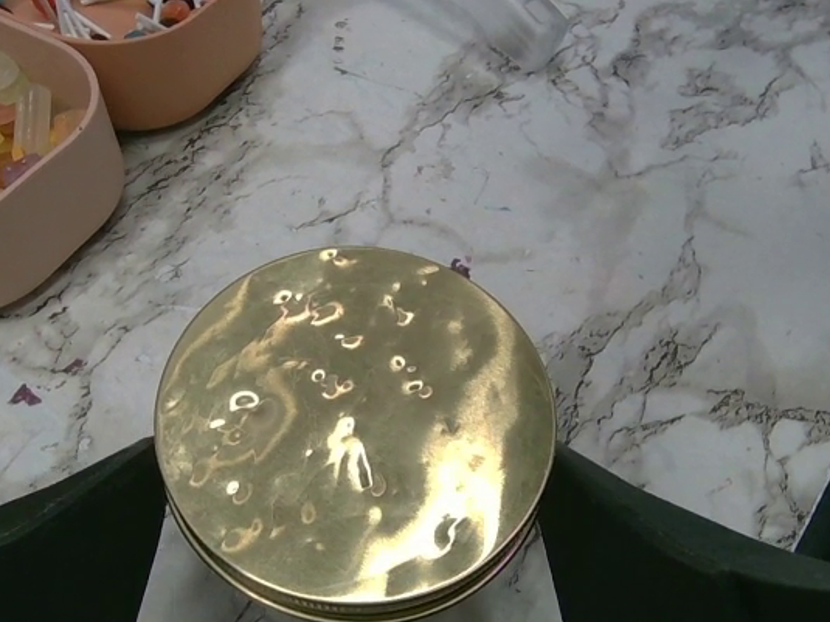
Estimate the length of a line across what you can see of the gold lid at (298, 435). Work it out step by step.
Actual span ~ 8.0 cm
Edge pixels: (155, 435), (553, 435)
Span in the image = 553 - 155 = 398 px
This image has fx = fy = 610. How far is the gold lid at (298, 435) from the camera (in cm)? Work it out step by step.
Depth = focal length * actual span / span in the image = 610 * 8.0 / 398 = 12.3 cm
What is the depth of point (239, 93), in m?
0.266
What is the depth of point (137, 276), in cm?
21.5
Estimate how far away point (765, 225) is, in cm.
24.8
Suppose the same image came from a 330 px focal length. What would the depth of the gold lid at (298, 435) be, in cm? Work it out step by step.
Depth = focal length * actual span / span in the image = 330 * 8.0 / 398 = 6.6 cm
